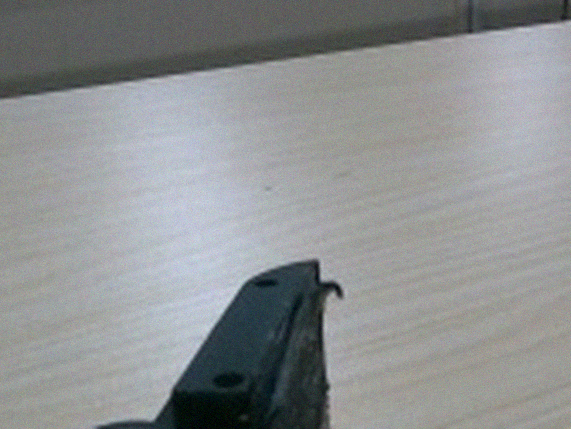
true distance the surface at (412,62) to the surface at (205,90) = 13.3 centimetres
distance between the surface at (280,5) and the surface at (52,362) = 144.6 centimetres
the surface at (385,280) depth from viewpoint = 25.4 centimetres
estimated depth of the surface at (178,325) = 24.5 centimetres
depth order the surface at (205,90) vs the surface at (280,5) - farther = The surface at (280,5)
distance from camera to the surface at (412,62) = 48.4 centimetres
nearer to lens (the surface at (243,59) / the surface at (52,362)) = The surface at (52,362)
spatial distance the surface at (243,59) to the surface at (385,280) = 142.0 centimetres
